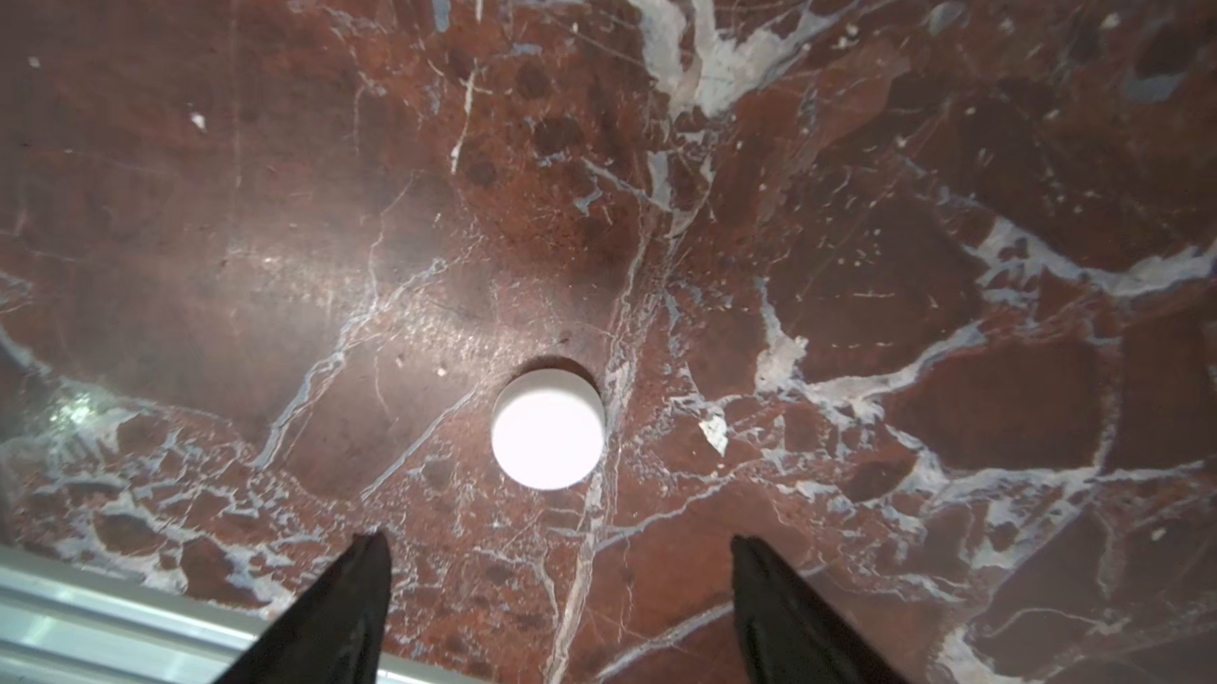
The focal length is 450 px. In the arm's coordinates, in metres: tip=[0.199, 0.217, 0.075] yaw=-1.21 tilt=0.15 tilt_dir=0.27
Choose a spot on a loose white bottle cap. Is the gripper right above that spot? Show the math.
Loose white bottle cap: pixel (547, 430)
Where the gripper would land: (557, 401)
Error right in the picture ≈ -0.003 m
Error up in the picture ≈ -0.010 m
Picture right, in the arm's axes = (cos(yaw), sin(yaw)) = (cos(-1.21), sin(-1.21)) = (0.353, -0.936)
Picture up, in the arm's axes = (-sin(yaw), cos(yaw)) = (0.936, 0.353)
Move = error right * picture right + error up * picture up = -0.003 * (0.353, -0.936) + (-0.010) * (0.936, 0.353) = (-0.010, -0.001) m
Target = tip + move = (0.199, 0.217) + (-0.010, -0.001) = (0.189, 0.216) m
Distance to move = sqrt((-0.010)^2 + (-0.001)^2) = 0.010 m
Lined up (within 0.02 m)? 0.010 < 0.02, so yes
